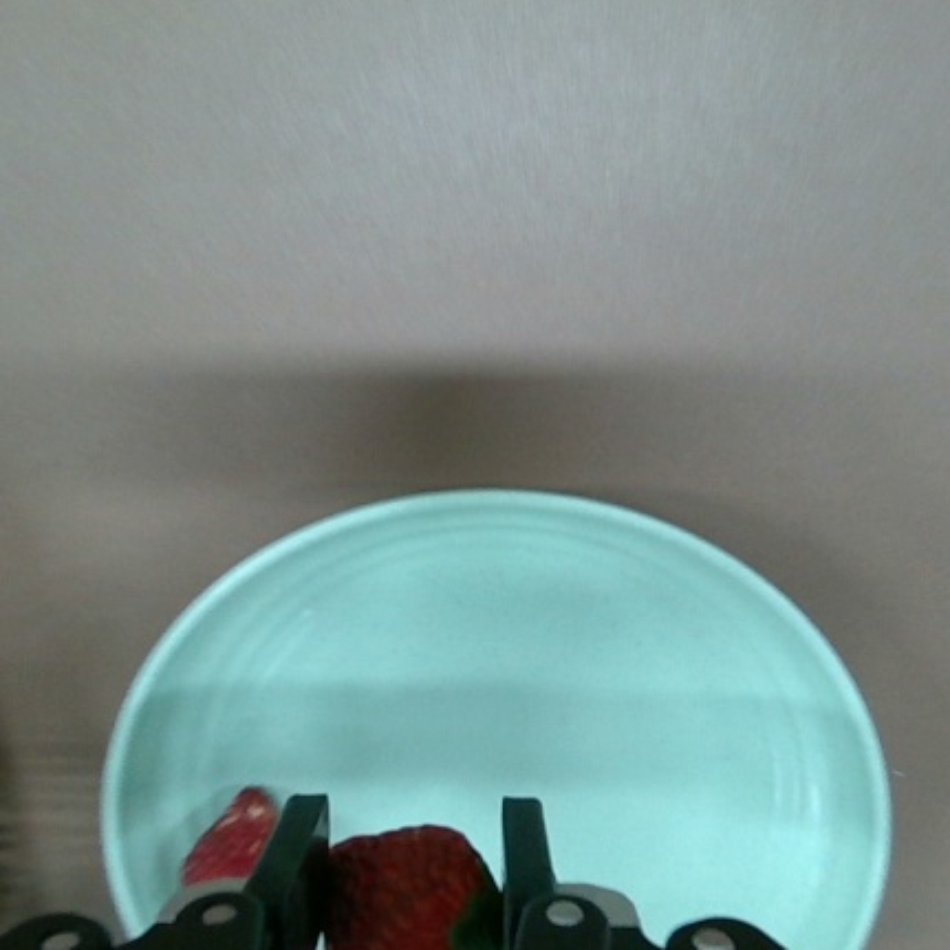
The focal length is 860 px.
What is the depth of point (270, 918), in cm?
12.3
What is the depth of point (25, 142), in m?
0.192
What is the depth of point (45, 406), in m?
0.211
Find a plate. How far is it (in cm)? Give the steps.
Location: (426, 657)
Edge pixels: (129, 698), (879, 750)
Apparent size = sqrt((879 - 129)^2 + (750 - 698)^2) = 752 px
Real size: about 18.1 cm
Distance from the camera = focal length * real size / apparent size = 860 * 18.1 / 752 = 20.7 cm
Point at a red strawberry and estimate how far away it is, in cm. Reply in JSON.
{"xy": [417, 904], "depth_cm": 14.6}
